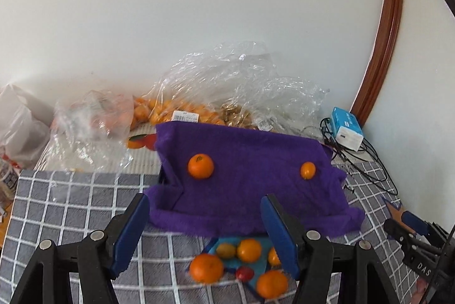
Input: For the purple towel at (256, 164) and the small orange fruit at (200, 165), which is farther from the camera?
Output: purple towel
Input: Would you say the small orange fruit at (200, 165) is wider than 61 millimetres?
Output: no
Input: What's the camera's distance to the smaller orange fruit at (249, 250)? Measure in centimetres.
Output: 21.6
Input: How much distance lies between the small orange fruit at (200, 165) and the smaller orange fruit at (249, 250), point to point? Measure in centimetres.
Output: 14.8
